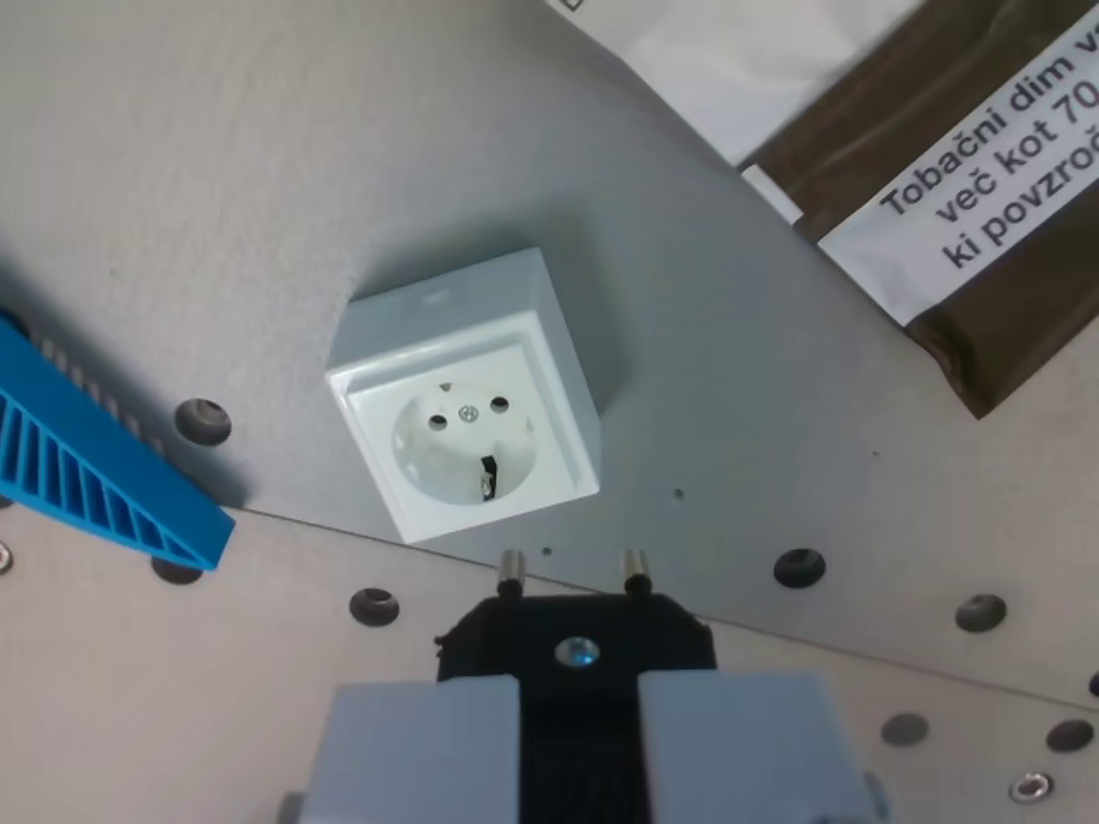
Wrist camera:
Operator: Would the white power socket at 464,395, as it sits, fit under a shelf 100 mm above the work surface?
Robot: yes
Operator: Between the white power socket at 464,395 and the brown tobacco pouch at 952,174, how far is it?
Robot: about 147 mm
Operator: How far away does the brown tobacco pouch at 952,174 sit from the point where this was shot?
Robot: about 289 mm
